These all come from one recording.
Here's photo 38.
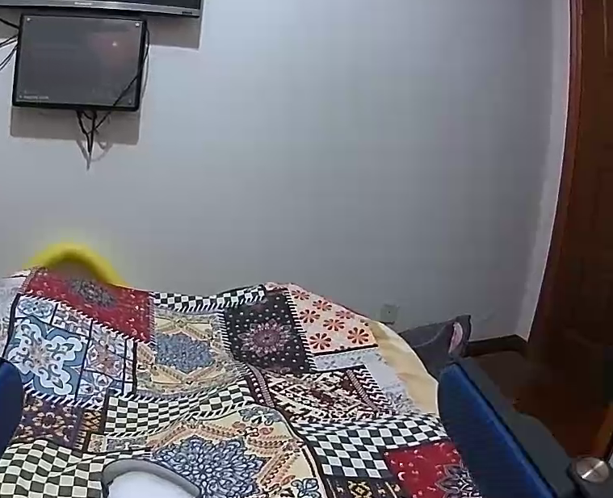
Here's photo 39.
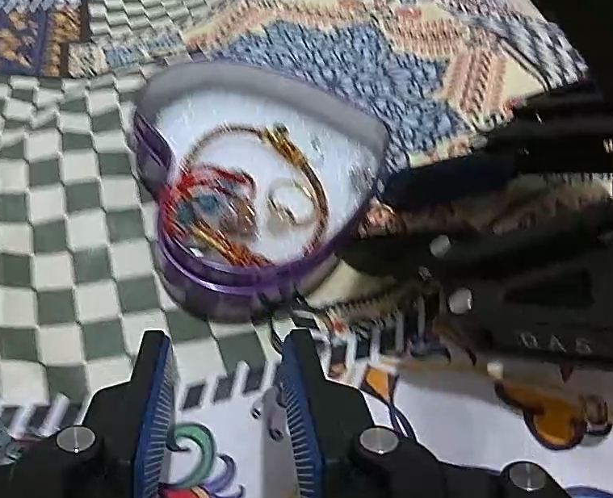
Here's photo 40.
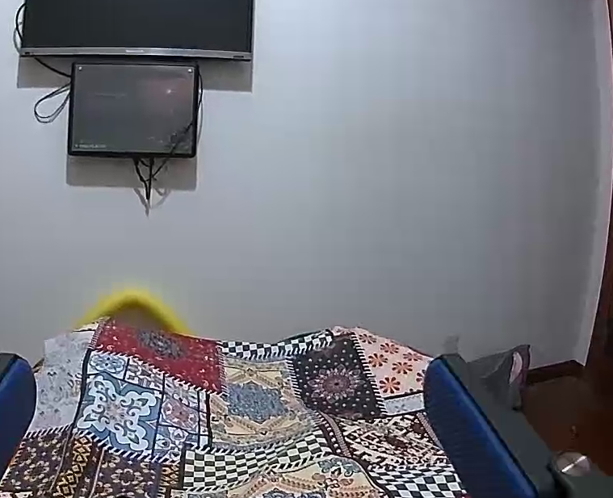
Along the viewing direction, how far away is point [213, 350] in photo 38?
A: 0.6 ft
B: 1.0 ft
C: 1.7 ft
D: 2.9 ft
D

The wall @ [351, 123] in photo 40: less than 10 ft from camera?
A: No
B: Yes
B

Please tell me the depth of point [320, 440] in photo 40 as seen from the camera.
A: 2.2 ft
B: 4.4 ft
A

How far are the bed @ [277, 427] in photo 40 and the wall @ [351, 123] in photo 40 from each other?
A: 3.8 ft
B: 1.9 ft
A

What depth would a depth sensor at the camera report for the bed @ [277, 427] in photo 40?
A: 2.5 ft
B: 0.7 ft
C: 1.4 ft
A

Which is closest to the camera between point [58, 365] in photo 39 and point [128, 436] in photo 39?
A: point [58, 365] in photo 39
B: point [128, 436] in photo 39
B

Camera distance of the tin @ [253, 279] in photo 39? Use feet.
0.5 ft.

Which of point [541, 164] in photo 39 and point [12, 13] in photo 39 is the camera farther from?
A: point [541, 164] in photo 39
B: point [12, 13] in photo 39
B

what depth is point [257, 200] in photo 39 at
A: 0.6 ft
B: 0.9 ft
A

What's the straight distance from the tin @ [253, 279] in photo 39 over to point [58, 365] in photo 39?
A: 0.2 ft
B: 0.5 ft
A

